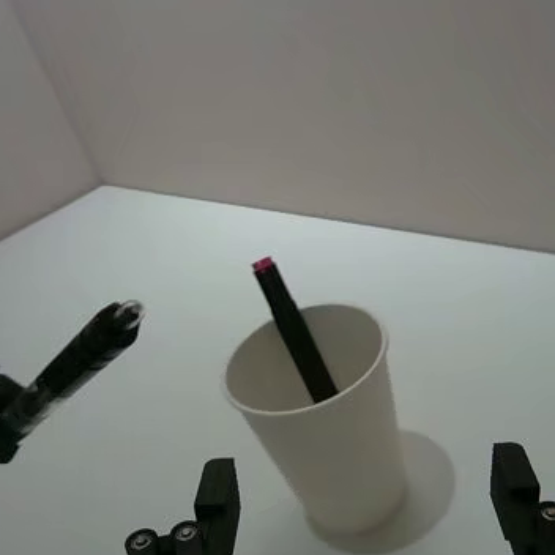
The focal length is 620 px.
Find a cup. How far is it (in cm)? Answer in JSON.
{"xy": [322, 415], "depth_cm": 29.1}
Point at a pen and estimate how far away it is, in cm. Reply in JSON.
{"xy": [85, 349], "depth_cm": 16.8}
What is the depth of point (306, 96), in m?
0.629
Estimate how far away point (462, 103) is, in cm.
52.0
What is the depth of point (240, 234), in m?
0.733
